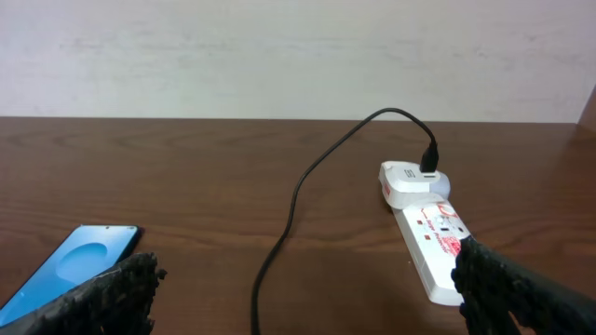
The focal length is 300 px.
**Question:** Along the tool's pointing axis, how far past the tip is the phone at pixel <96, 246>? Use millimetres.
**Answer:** Estimated 175 mm.

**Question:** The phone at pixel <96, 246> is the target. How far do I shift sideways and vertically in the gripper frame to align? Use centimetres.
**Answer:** You'd move 20.8 cm to the left and 13.4 cm down.

